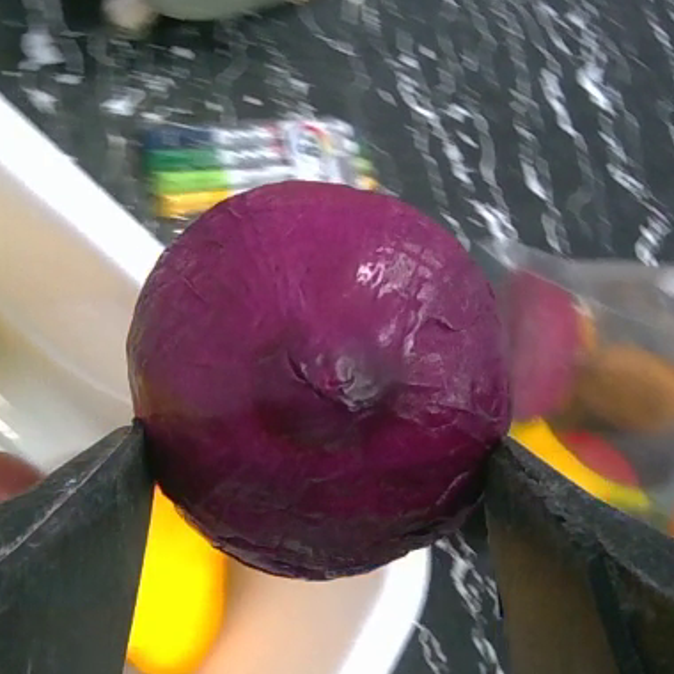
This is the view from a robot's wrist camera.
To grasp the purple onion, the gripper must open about 66 millimeters.
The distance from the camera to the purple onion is 119 millimeters.
